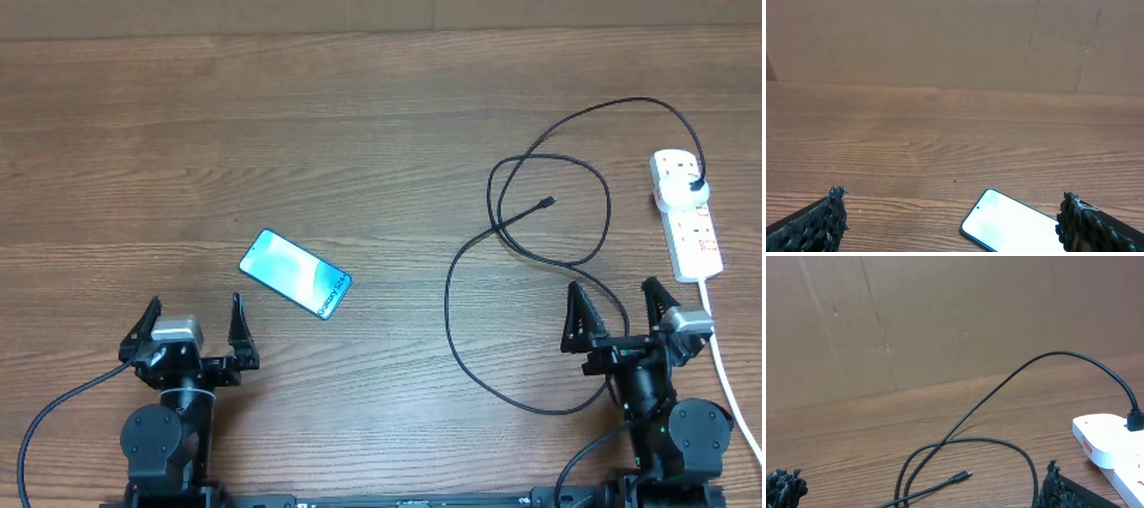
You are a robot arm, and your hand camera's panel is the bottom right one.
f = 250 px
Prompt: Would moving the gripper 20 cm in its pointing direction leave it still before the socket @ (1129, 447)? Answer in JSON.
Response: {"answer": false}

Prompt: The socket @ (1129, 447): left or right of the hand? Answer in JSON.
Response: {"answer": "right"}

